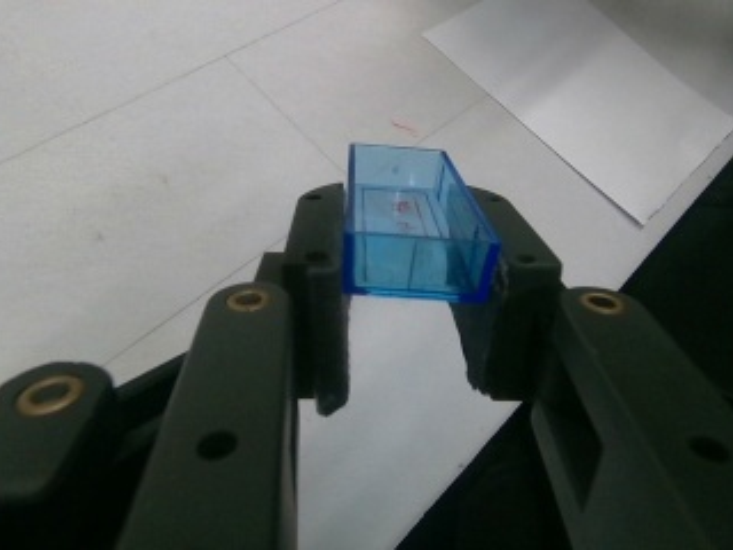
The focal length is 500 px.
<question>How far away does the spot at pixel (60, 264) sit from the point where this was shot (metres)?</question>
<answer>Around 0.177 metres</answer>
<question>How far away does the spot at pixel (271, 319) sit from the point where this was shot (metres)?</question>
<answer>Around 0.075 metres</answer>
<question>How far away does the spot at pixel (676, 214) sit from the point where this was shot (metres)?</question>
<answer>Around 0.238 metres</answer>
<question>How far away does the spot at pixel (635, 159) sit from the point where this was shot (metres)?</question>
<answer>Around 0.249 metres</answer>
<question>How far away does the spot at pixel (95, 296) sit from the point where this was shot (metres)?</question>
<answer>Around 0.175 metres</answer>
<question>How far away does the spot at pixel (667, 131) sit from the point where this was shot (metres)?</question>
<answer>Around 0.262 metres</answer>
